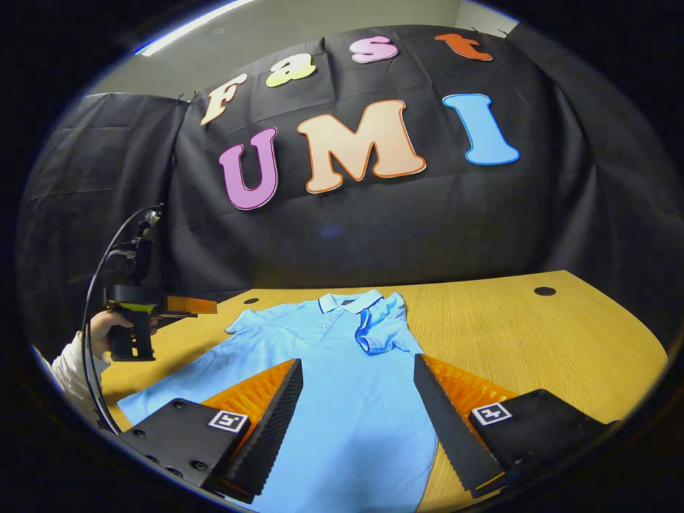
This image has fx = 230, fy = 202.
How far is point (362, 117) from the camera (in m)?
0.562
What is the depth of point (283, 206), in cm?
69.0
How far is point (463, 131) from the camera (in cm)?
49.9
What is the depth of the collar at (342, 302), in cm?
57.9
